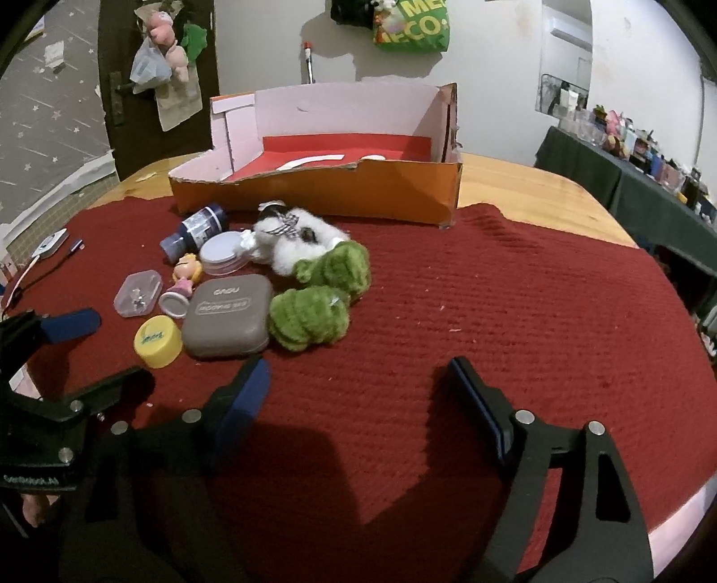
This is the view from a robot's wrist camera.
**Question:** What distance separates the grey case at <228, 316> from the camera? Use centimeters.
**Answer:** 12.1 cm.

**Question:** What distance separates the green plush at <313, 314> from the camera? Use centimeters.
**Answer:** 11.6 cm.

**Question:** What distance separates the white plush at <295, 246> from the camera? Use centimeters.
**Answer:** 14.7 cm.

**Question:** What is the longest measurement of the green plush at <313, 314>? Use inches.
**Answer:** 1.5 in.

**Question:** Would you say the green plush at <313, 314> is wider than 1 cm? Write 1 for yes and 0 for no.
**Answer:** 1

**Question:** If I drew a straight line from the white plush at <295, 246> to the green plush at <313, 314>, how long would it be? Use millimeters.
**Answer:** 47 mm.

